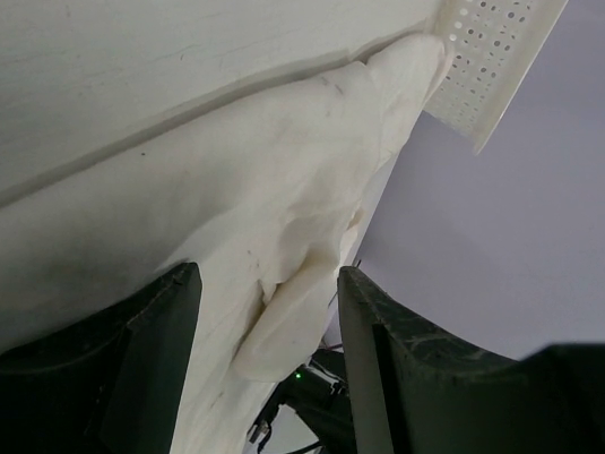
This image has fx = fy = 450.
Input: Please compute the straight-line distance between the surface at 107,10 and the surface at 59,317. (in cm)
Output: 6.5
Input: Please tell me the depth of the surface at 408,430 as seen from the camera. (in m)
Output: 0.067
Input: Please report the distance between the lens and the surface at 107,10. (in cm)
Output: 7.4
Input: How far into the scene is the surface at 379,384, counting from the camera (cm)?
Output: 8.3
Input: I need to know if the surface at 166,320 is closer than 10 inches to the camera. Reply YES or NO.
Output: YES
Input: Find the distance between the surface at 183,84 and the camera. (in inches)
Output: 4.1
